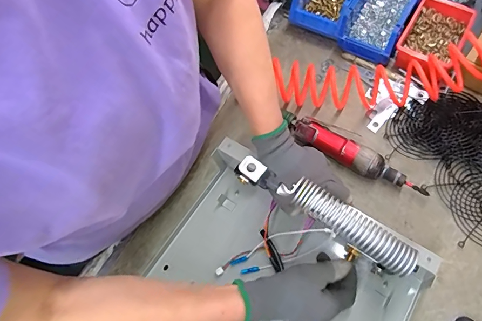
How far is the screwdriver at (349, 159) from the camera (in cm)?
56.7
